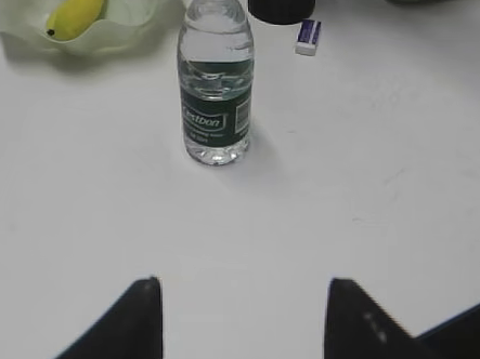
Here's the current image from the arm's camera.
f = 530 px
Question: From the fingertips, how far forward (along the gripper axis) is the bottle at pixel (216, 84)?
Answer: 11.0 in in the pointing direction.

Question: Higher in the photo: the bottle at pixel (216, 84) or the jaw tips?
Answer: In the photo, the bottle at pixel (216, 84) appears higher than the jaw tips.

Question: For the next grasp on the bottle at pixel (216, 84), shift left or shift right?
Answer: Left for the bottle at pixel (216, 84).

